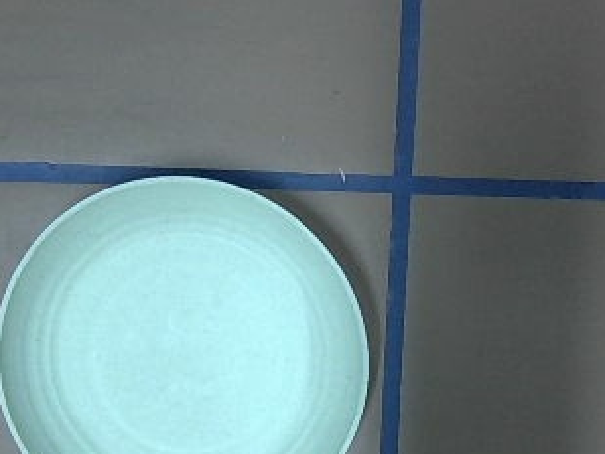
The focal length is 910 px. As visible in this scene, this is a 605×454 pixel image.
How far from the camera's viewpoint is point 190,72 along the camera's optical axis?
1.632ft

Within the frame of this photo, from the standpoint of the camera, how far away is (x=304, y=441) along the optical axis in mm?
497

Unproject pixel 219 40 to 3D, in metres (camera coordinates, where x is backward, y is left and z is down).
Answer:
(-0.496, 0.044, -0.098)

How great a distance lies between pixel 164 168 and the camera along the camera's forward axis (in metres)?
0.50

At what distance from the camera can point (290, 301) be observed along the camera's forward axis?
49.8 centimetres

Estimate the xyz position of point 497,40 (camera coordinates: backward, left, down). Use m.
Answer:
(-0.489, -0.103, -0.098)

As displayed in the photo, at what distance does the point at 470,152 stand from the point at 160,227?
0.17 meters

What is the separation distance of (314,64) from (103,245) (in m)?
0.15

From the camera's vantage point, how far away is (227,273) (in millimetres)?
499

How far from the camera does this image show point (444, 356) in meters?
0.50

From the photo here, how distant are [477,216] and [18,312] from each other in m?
0.25

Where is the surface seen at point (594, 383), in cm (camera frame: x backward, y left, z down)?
(-49.8, -16.2, 8.7)

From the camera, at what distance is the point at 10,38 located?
0.50m

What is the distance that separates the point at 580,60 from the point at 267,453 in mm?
272

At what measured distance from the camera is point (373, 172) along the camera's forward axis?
1.627 feet

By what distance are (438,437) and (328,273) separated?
11.5cm

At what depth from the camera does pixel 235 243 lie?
49.7 cm

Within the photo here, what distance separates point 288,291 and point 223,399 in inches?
2.81
